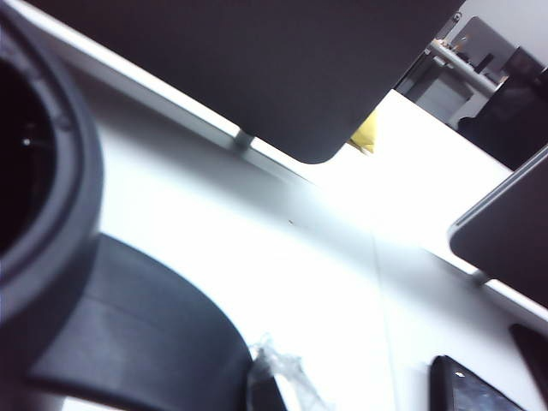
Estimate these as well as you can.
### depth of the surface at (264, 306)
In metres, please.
roughly 0.323 metres

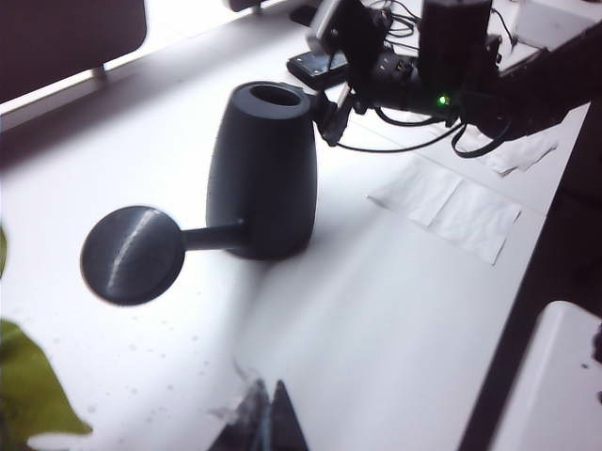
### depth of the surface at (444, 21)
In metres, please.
roughly 0.372 metres

